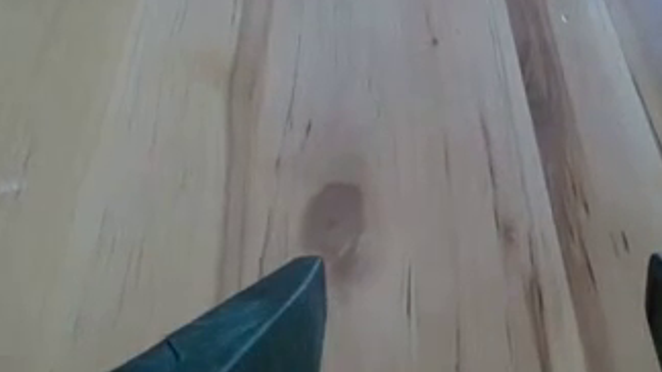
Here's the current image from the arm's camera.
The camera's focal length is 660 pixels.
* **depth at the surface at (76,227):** 7.1 inches
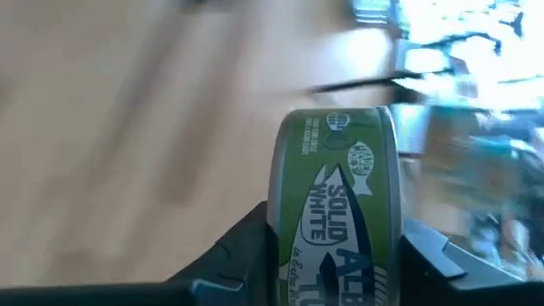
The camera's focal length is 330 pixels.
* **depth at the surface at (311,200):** 3.2 inches
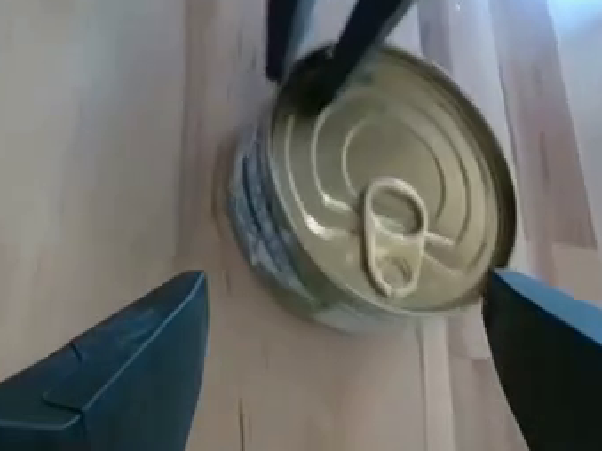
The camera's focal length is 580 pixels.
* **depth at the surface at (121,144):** 6.4 inches
